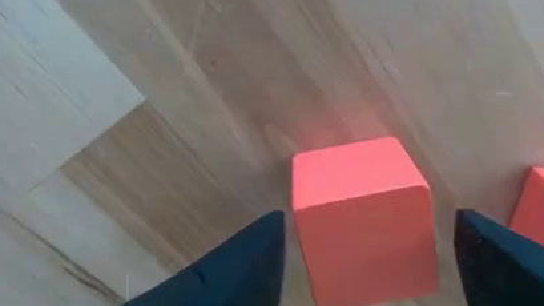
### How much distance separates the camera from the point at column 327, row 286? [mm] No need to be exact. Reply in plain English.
Along the camera's viewing axis, the point at column 327, row 286 is 99 mm out.

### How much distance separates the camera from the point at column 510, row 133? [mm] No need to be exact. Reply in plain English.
Along the camera's viewing axis, the point at column 510, row 133 is 118 mm out.

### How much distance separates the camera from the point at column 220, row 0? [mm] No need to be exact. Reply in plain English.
Along the camera's viewing axis, the point at column 220, row 0 is 109 mm out.

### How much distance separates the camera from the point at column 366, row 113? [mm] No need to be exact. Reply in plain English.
Along the camera's viewing axis, the point at column 366, row 113 is 117 mm out.

